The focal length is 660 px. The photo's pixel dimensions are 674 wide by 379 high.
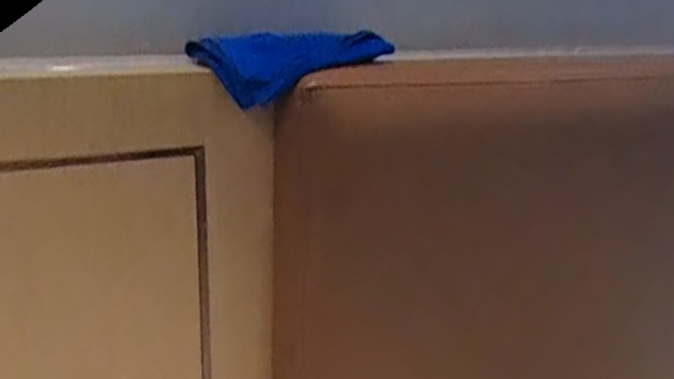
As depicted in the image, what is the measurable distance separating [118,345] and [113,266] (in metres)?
0.074

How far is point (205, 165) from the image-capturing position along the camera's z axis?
1.716 ft

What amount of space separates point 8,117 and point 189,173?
13.4cm

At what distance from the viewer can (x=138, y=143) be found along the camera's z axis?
1.630 ft

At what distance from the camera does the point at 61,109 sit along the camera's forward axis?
0.466m

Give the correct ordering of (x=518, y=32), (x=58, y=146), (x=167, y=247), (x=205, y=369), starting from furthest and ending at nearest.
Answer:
(x=518, y=32)
(x=205, y=369)
(x=167, y=247)
(x=58, y=146)

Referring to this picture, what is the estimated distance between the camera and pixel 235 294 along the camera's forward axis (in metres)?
0.571

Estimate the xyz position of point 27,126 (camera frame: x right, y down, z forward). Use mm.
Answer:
(-216, -44, 459)

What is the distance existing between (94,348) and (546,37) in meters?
0.524

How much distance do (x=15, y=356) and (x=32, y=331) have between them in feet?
0.079

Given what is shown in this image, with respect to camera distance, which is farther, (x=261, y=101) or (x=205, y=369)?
(x=205, y=369)

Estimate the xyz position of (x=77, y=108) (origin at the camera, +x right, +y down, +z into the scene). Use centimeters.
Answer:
(-18.6, -5.8, 47.1)

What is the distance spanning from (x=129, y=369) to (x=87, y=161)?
0.620 ft

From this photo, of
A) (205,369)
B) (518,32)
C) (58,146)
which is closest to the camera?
(58,146)

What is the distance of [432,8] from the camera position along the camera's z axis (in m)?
0.819

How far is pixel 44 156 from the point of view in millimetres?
471

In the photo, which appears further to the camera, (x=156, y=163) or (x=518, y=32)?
(x=518, y=32)

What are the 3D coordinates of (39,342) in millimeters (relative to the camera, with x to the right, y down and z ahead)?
(-235, 121, 519)

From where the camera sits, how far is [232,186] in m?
0.536

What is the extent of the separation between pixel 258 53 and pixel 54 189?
191mm

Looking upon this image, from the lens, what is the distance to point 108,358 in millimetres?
549

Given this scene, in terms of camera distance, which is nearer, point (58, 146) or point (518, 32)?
point (58, 146)

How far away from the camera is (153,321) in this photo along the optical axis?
553 millimetres
